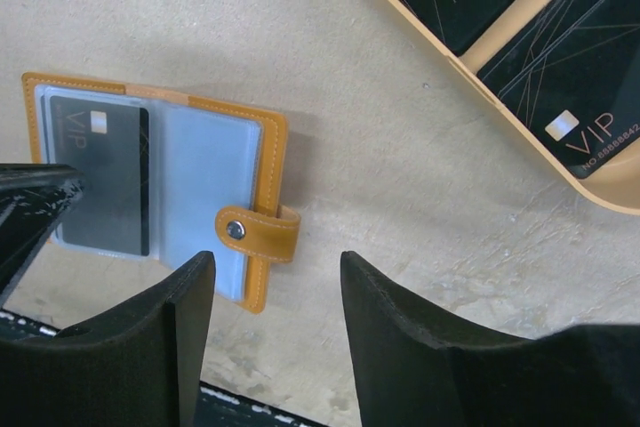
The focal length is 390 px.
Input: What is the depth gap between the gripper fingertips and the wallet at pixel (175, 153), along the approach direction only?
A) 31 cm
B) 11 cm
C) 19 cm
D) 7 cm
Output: D
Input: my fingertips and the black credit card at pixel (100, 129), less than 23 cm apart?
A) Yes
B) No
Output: A
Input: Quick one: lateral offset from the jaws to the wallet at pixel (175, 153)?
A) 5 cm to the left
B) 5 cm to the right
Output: A
